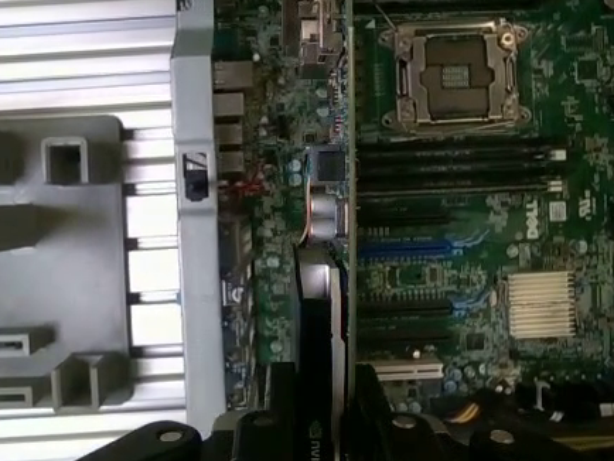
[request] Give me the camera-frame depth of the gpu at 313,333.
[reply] Approx. 6.0 in
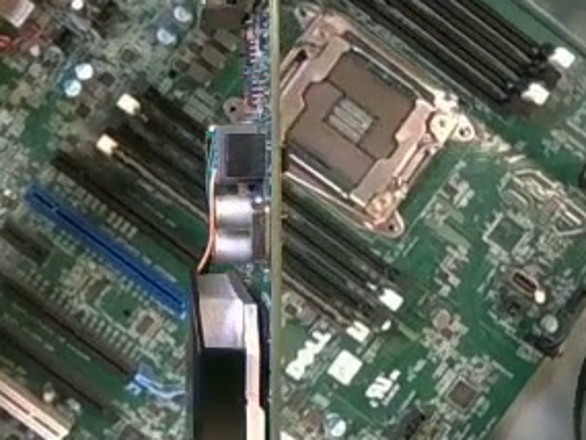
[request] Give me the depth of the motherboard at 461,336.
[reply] Approx. 15.7 in
